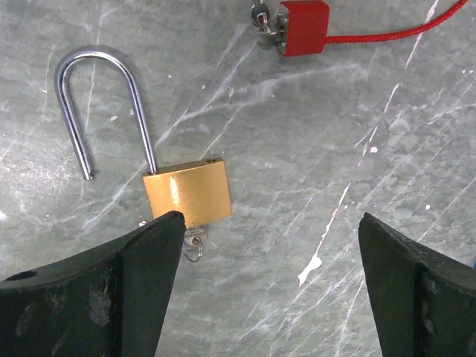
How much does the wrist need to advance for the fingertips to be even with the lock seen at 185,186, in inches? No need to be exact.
About 2 inches.

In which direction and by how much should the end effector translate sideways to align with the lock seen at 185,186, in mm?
Left 64 millimeters.

